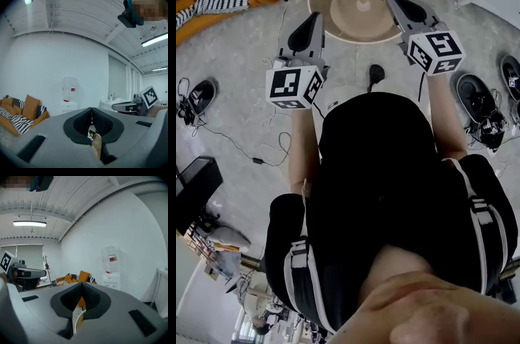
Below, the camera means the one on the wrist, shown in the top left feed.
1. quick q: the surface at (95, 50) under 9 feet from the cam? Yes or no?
Yes
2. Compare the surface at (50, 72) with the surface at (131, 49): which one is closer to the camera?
Between the surface at (50, 72) and the surface at (131, 49), the one closer to the camera is the surface at (50, 72).
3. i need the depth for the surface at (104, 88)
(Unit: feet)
In camera coordinates, the surface at (104, 88) has a depth of 4.6 feet.
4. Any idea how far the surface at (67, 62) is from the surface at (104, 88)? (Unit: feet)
The distance from the surface at (67, 62) to the surface at (104, 88) is 4.1 feet.
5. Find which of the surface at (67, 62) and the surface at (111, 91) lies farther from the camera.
Out of the surface at (67, 62) and the surface at (111, 91), the one further from the camera is the surface at (111, 91).
